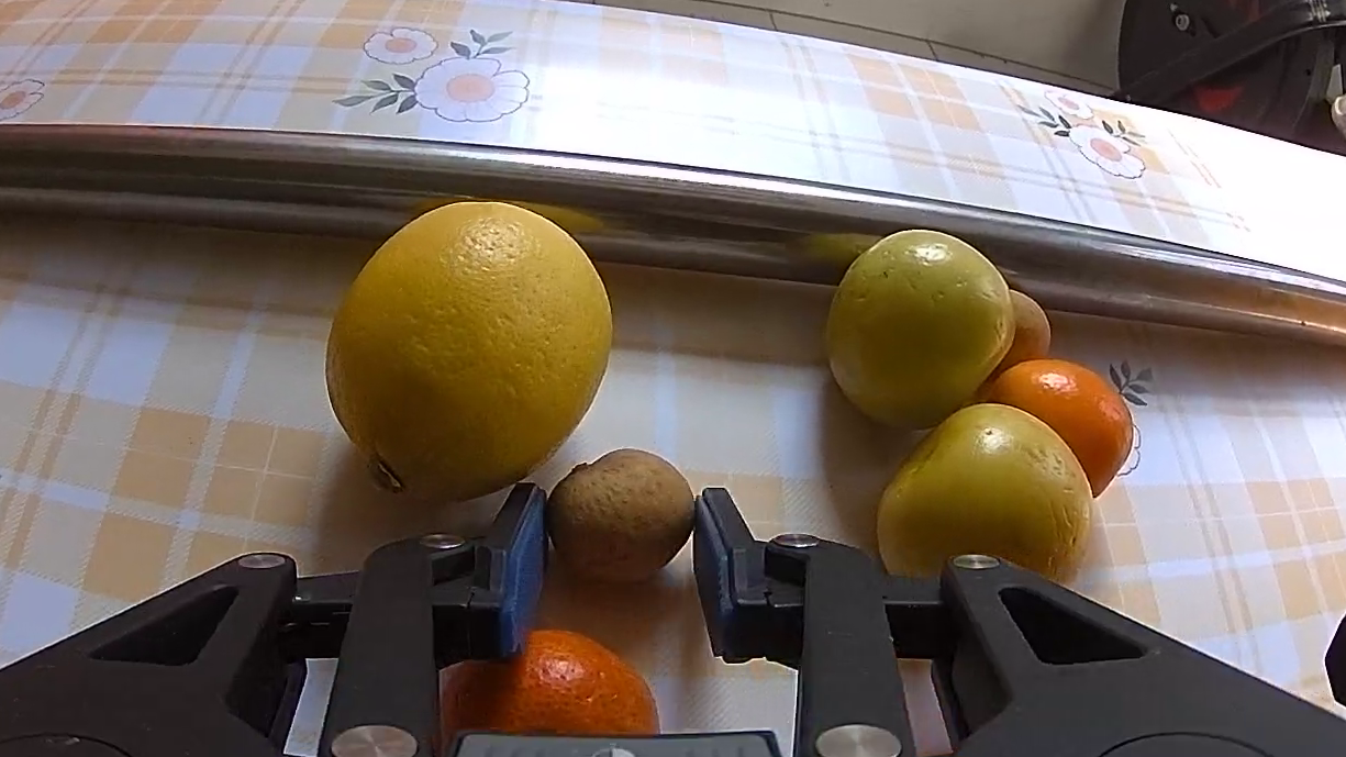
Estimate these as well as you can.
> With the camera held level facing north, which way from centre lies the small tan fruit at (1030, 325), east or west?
east
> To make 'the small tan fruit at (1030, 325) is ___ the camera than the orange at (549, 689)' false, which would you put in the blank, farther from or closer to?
closer to
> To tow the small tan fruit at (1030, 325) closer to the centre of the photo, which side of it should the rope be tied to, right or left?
left
